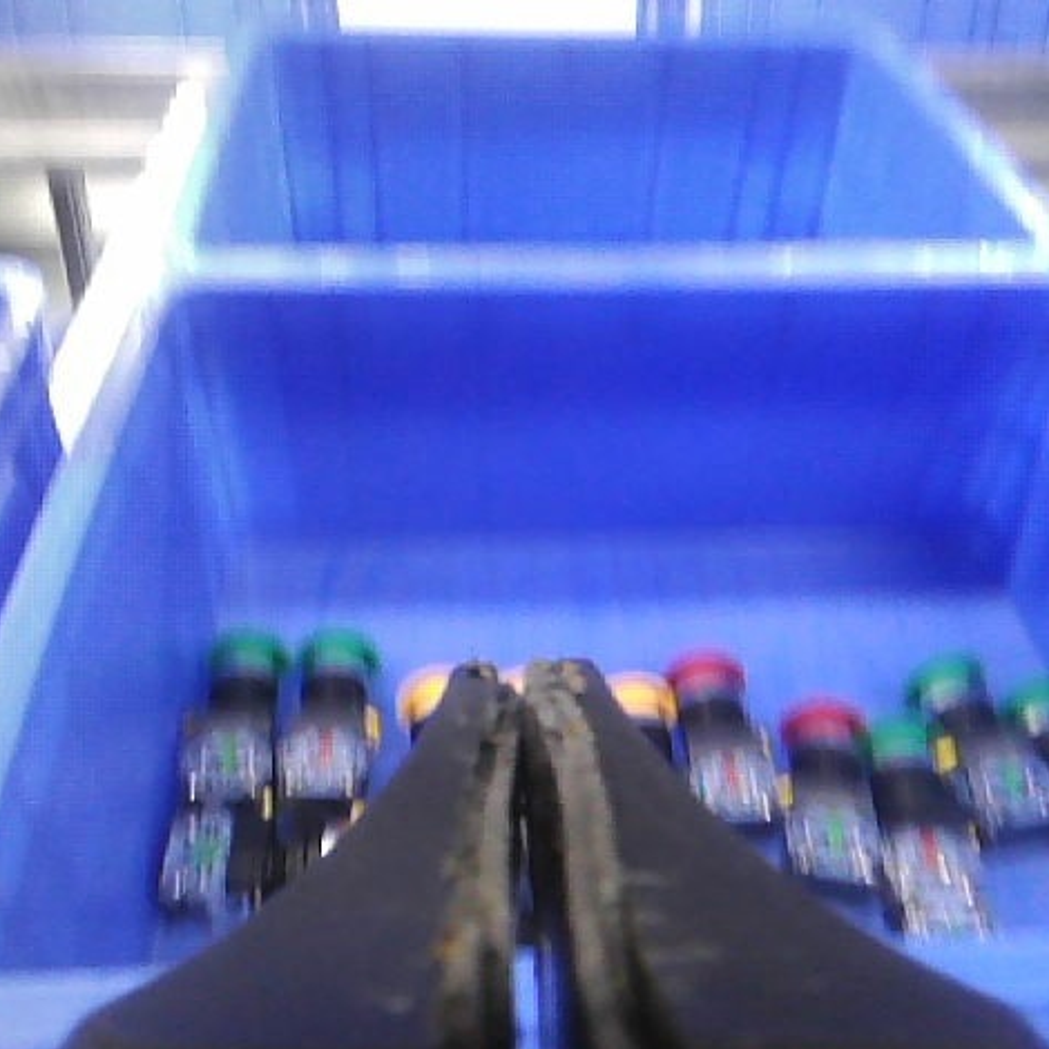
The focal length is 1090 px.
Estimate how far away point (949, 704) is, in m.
0.48
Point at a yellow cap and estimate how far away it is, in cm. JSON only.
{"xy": [646, 697], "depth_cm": 47.3}
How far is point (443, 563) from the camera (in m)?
0.57
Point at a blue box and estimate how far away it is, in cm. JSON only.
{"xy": [385, 143], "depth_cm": 77.2}
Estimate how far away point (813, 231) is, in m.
0.82
